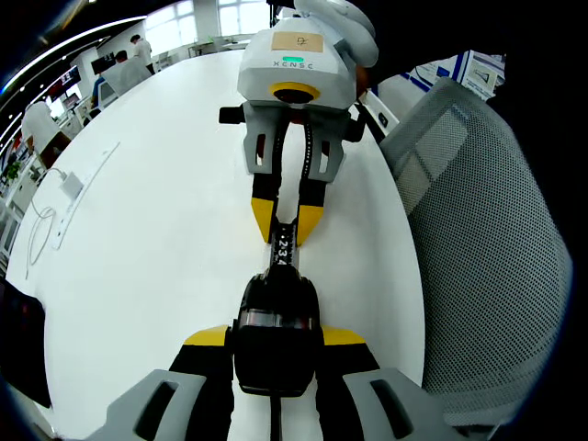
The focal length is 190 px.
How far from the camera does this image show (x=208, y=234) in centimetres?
20.2

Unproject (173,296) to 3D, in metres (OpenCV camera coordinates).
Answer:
(-0.109, 0.064, 0.167)

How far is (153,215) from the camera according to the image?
21.4 cm

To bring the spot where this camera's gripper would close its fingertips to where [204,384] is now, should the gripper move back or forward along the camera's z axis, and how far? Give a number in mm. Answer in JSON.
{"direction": "back", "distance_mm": 64}

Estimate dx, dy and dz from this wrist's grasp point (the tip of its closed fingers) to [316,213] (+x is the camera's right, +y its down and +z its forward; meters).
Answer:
(0.026, -0.075, 0.054)

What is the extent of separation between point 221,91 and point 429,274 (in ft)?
2.025

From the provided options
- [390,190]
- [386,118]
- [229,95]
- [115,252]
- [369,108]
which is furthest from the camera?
[369,108]

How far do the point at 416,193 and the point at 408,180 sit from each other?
3.1 centimetres

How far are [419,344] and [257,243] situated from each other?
0.209 meters

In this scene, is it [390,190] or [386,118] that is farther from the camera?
[386,118]

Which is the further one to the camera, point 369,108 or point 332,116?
point 369,108

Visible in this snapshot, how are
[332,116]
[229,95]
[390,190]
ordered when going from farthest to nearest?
[229,95]
[390,190]
[332,116]

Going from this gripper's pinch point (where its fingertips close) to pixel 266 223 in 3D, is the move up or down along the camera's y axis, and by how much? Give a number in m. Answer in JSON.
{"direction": "up", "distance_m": 0.067}

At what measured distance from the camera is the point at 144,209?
21.9 cm

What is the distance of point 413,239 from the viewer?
23.2 cm

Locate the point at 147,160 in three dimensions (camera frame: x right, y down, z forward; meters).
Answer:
(-0.242, -0.129, 0.272)

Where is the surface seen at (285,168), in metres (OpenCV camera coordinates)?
(0.003, -0.086, 0.255)

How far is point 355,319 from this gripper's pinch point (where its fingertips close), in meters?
0.083

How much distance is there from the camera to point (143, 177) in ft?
0.820

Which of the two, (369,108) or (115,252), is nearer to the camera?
(115,252)

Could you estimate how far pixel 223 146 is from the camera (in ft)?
0.920

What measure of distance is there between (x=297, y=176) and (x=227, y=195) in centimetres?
9.2

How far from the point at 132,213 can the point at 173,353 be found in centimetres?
19.3

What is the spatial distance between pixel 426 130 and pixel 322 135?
230 millimetres

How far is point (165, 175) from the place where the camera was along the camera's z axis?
249 mm

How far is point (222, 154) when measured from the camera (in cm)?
27.0

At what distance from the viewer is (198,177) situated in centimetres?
24.5
